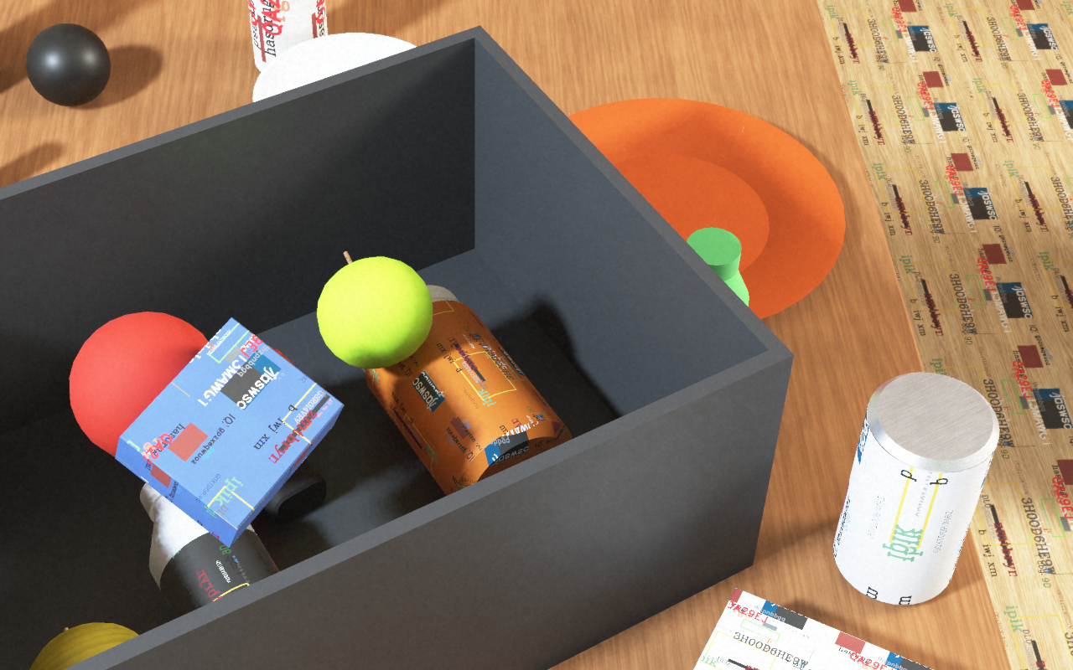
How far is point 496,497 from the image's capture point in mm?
769

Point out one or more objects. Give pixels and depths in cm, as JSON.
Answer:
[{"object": "ball", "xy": [68, 64], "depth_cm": 116.5}, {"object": "can", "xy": [914, 487], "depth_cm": 85.8}]

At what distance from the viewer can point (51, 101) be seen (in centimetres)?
118.7

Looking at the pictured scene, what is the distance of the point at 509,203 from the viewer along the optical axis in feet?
3.403

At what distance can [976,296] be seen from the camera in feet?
7.665

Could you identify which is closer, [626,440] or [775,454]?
[626,440]

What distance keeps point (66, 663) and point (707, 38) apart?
68.9cm

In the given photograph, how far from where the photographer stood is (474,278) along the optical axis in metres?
1.094

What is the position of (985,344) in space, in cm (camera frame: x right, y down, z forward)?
(59.0, 1.3, 227.5)

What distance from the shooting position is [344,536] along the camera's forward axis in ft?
3.124

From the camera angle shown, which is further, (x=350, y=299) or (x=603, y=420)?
(x=603, y=420)

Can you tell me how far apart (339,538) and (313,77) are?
0.388 meters

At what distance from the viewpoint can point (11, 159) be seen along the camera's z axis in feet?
3.824

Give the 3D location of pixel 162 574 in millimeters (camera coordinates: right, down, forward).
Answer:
(-191, 123, 883)

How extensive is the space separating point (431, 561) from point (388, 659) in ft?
0.214

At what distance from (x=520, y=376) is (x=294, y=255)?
17.1 centimetres

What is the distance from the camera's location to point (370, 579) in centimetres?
75.7

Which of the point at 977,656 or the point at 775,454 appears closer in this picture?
the point at 977,656
